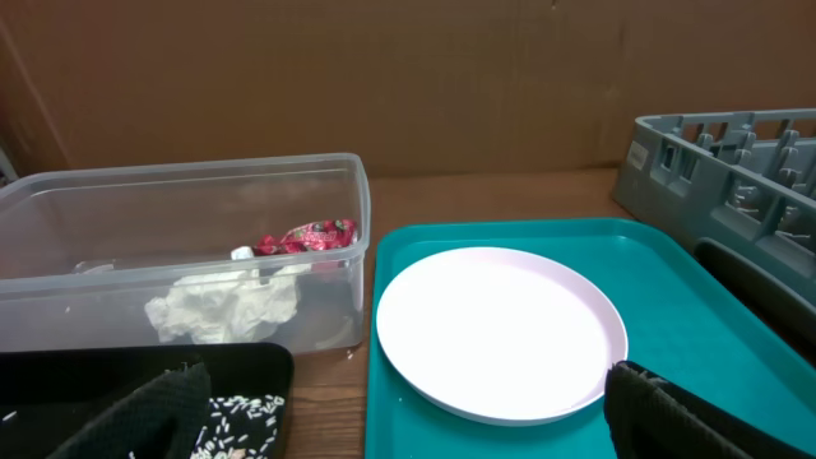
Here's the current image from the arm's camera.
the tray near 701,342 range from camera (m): 0.32
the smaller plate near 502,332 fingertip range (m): 0.25
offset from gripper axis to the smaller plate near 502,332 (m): 0.08 right / 0.15 down
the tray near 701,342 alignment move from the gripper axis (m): 0.23 right / 0.15 down
